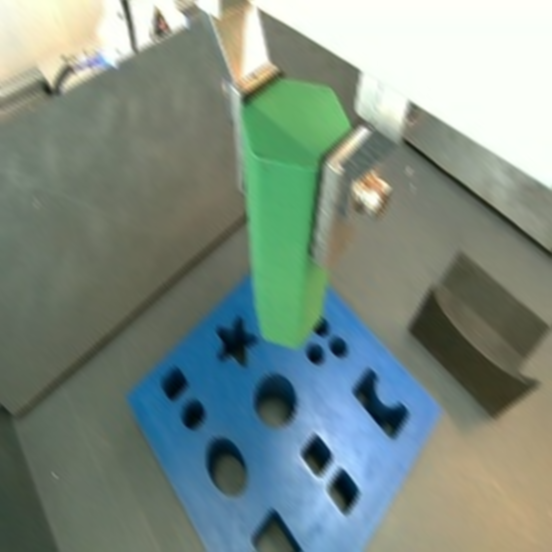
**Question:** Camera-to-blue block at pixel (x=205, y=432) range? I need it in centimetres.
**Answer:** 31.8 cm

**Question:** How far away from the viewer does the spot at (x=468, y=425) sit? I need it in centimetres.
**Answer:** 37.2 cm

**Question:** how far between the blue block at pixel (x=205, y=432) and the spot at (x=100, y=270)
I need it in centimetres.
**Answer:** 17.2 cm

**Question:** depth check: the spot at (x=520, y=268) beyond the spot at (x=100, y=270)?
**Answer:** Yep

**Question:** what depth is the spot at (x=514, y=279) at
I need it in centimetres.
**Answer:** 46.2 cm

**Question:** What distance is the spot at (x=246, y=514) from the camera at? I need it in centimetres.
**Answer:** 28.9 cm

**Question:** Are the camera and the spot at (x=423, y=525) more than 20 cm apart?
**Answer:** Yep

